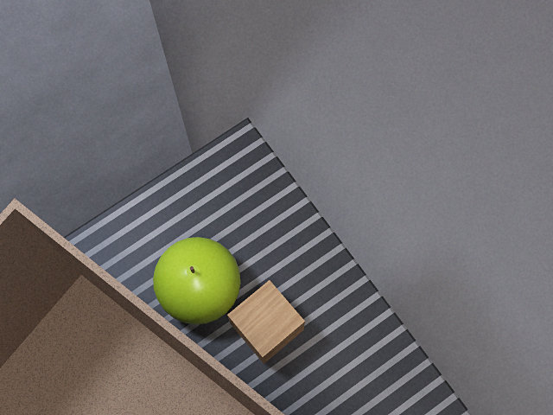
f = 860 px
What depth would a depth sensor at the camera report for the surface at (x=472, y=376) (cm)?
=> about 125.3 cm
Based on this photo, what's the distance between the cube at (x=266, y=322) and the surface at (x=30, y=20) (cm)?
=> about 33.7 cm
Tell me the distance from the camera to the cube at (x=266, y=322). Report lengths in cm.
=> about 59.5 cm
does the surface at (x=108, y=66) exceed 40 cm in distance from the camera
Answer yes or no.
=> yes
